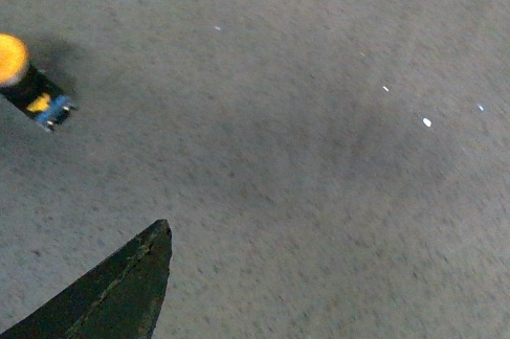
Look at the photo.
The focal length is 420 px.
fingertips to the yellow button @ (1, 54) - 26.5 centimeters.
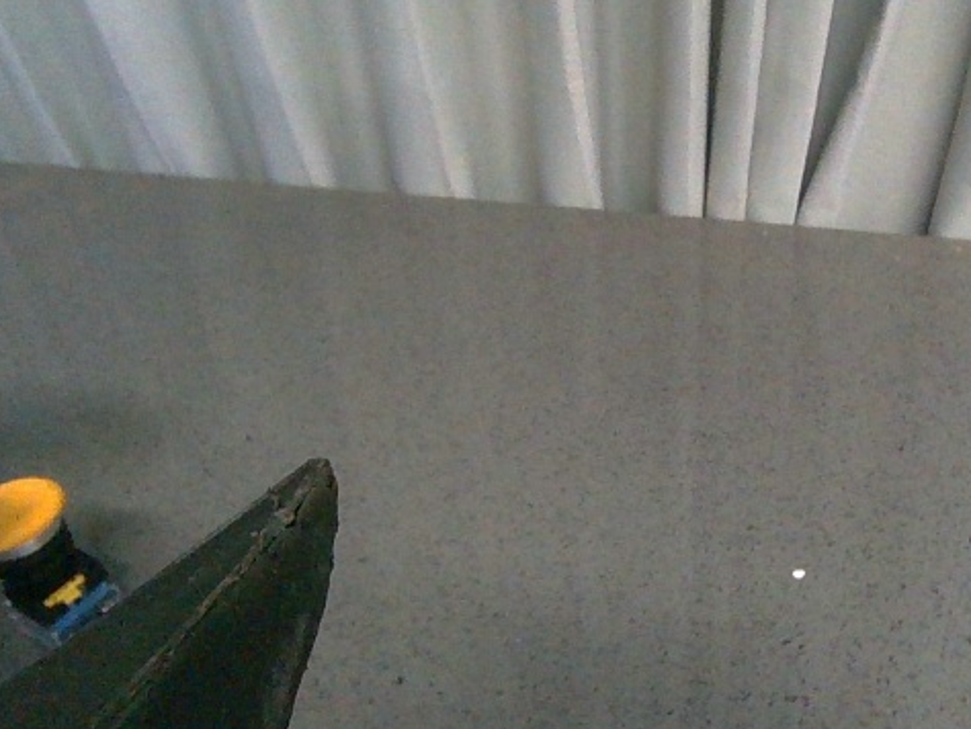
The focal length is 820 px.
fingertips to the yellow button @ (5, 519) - 33.6 centimeters.
